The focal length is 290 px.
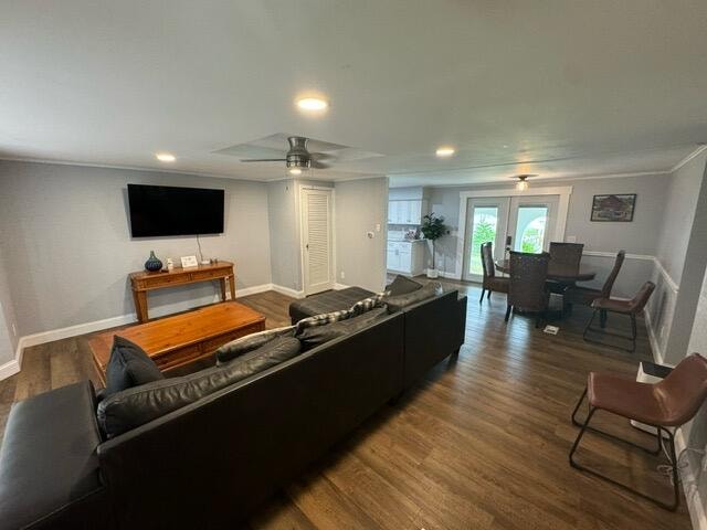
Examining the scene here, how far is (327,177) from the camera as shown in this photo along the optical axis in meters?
4.97

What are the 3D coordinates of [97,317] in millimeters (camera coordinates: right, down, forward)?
(-3454, 709, 3883)

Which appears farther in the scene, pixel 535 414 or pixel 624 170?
pixel 624 170

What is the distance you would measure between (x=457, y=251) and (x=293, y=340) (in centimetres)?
565

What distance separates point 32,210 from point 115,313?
1524mm

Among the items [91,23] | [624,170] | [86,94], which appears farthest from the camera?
[624,170]

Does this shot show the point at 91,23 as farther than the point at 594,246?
No

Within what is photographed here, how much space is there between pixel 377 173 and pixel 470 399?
3.45m

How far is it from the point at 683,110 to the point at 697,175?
1581 millimetres

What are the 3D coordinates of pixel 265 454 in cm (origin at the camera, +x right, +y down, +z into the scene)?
(-44, 96, 145)

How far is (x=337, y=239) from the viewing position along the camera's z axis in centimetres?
571

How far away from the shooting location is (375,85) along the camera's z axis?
1323mm

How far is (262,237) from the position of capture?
218 inches

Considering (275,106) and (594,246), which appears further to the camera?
(594,246)

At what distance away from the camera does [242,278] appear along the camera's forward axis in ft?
17.6

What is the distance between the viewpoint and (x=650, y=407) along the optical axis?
1703 mm

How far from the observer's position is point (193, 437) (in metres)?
1.18

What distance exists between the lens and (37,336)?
346 cm

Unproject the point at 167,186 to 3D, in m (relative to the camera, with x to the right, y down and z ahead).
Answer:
(-2.73, -1.16, 4.21)

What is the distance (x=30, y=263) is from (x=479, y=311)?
5.97 m

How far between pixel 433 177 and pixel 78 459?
16.7 ft

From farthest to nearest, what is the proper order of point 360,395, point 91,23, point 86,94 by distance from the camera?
point 360,395 > point 86,94 > point 91,23

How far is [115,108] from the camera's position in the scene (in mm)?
1604
